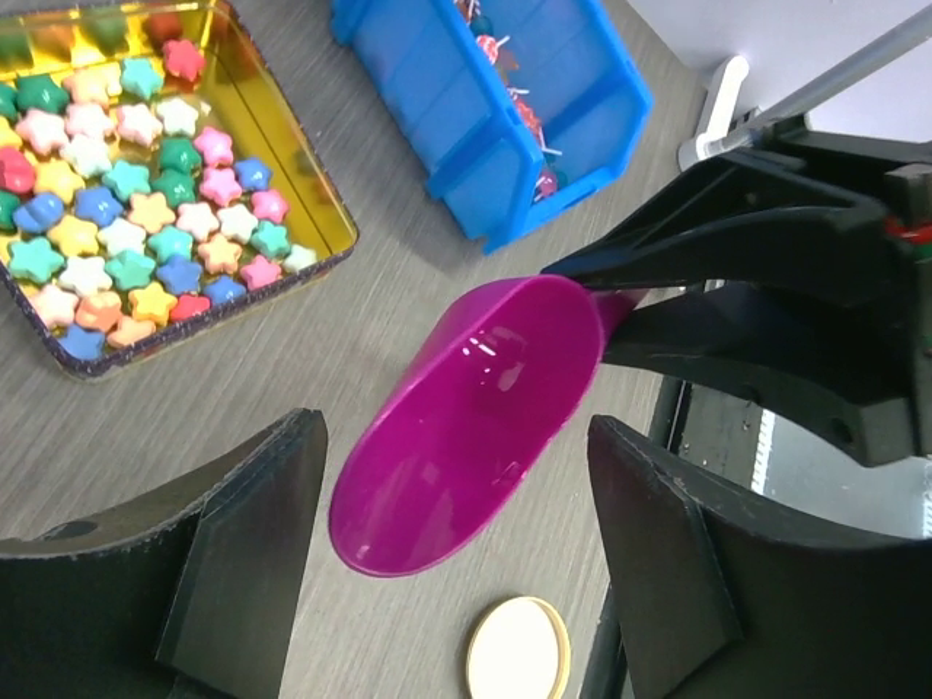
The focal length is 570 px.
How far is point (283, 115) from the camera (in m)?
0.34
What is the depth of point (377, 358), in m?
0.40
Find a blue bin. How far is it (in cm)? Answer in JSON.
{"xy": [447, 101], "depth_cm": 38.8}
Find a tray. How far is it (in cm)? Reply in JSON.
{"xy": [63, 42], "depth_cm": 30.7}
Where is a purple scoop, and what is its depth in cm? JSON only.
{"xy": [503, 370], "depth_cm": 20.7}
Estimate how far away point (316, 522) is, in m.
0.35
